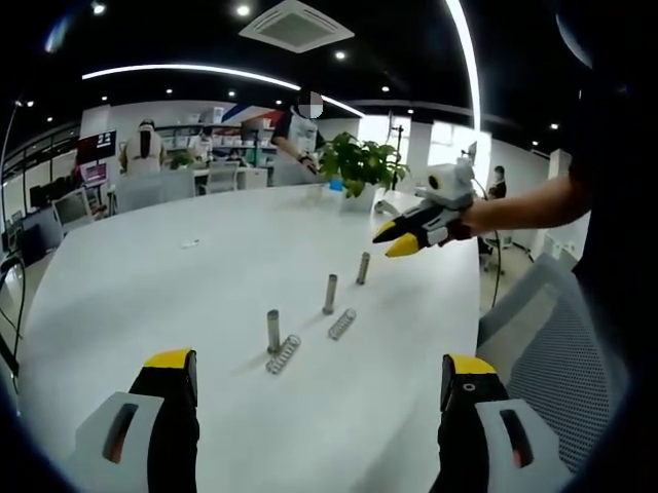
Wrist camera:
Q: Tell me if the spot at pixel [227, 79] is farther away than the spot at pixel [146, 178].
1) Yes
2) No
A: 1
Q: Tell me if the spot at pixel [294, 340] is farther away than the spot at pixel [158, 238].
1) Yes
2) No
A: 2
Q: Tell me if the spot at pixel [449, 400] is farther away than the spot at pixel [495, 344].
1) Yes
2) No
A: 2
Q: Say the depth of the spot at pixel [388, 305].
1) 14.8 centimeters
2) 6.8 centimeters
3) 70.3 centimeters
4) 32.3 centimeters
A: 4
